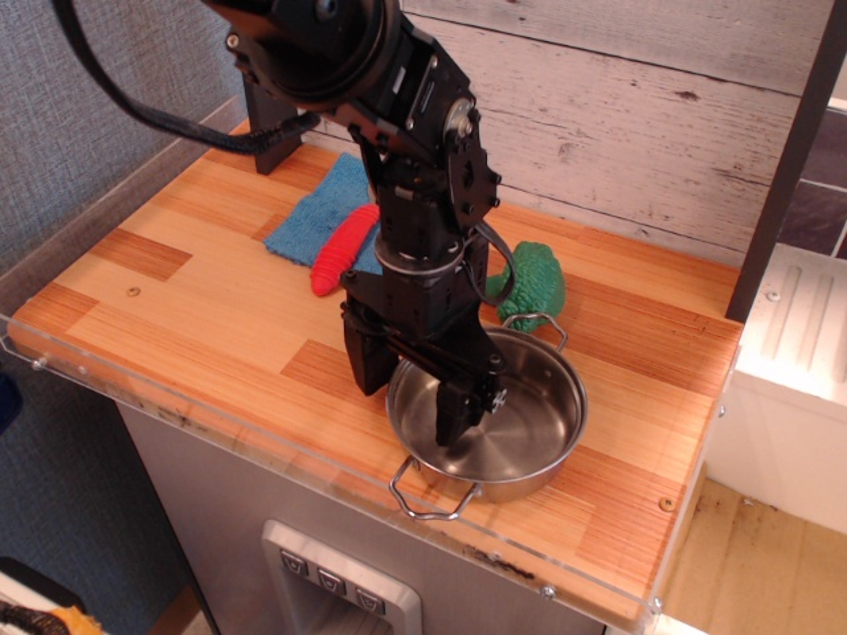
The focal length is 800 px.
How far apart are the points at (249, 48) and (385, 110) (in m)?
0.05
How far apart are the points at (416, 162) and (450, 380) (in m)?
0.10
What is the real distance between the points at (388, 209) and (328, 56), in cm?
11.8
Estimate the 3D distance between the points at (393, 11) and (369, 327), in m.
0.20
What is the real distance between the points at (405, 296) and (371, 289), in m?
0.04
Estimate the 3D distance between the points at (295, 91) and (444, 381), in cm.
17.7
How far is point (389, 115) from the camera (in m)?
0.28
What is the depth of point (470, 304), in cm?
39.3
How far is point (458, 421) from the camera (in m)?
0.39
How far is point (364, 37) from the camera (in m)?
0.23
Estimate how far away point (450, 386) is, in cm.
37.6
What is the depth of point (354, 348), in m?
0.42
